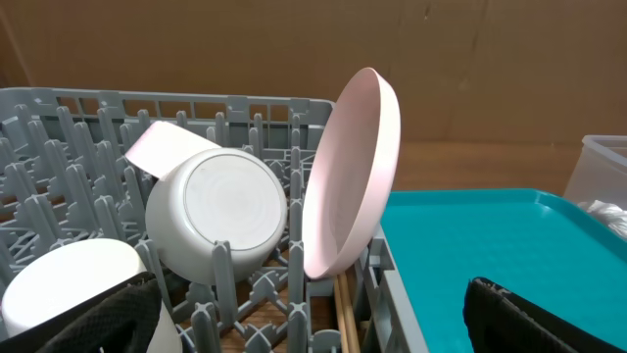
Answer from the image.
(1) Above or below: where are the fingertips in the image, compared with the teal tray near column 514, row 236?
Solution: below
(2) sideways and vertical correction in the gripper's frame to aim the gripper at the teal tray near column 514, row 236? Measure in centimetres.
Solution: right: 24, down: 16
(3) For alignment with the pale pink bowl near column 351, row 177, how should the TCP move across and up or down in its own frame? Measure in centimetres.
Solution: right: 3, down: 6
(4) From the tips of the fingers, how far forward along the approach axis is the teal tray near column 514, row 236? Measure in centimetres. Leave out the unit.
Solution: 25
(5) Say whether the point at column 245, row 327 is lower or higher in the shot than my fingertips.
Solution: lower
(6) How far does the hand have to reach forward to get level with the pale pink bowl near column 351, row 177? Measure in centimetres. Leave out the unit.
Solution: 20
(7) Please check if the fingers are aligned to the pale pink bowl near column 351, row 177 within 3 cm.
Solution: no
